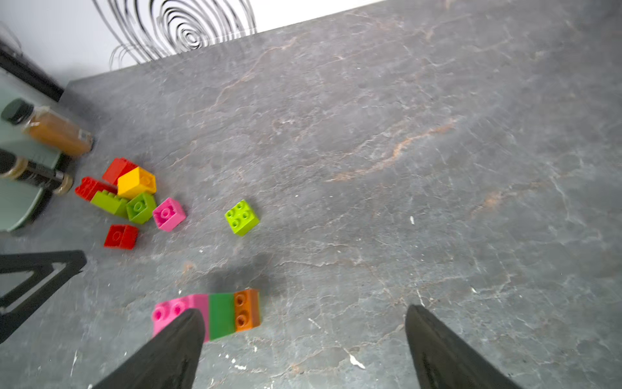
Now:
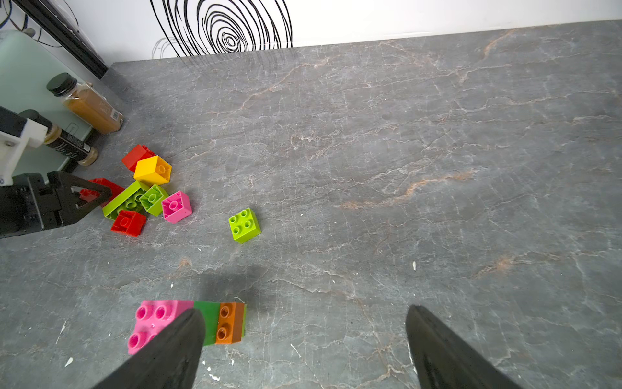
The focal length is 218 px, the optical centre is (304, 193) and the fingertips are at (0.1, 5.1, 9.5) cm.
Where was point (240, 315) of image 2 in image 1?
[256, 301]
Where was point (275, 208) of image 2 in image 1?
[269, 195]
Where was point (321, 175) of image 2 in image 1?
[309, 154]
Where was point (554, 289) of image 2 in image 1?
[539, 213]
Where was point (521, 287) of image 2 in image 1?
[510, 217]
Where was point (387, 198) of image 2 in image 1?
[376, 163]
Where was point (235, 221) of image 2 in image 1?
[232, 215]
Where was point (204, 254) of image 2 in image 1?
[206, 254]
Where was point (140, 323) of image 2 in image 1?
[158, 324]
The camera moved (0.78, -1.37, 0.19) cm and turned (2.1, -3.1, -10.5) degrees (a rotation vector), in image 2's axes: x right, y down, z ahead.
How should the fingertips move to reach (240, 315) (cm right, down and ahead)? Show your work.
In image 1: (256, 301)
Lens distortion: small
Corrected for the turn = (256, 301) rotated by (-2.1, 3.1, 10.5) degrees = (248, 300)
Disparity in y = 300 − 315 = -15 px
Pixels from centre = 300 − 193 = 107 px
Depth = (focal length × move down − pixels from centre × move ahead) ÷ disparity = (218 × (-1.37) − 107 × 0.19) ÷ (-15) = (-298.66 − 20.33) ÷ (-15) = -318.99 ÷ (-15) = 21.3 cm
Right of the camera ≈ -6.2 cm
Down from the camera ≈ 11.1 cm
Offset = (right, down, depth) − fingertips = (-6.2, 11.1, 21.3) − (0.1, 5.1, 9.5) = (-6.3, 6.0, 11.8) cm
Between the fingers? no
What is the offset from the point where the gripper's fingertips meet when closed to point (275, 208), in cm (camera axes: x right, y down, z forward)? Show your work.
In image 1: (269, 195)
Lens distortion: small
Corrected for the turn = (269, 195) rotated by (-2.1, 3.1, 10.5) degrees = (280, 198)
Disparity in y = 198 − 208 = -10 px
Pixels from centre = 198 − 193 = 5 px
Depth = (focal length × move down − pixels from centre × move ahead) ÷ disparity = (218 × (-1.37) − 5 × 0.19) ÷ (-10) = (-298.66 − 0.95) ÷ (-10) = -299.61 ÷ (-10) = 30.0 cm
Right of the camera ≈ -4.0 cm
Down from the camera ≈ 1.9 cm
Offset = (right, down, depth) − fingertips = (-4.0, 1.9, 30.0) − (0.1, 5.1, 9.5) = (-4.1, -3.2, 20.5) cm
Between the fingers? no
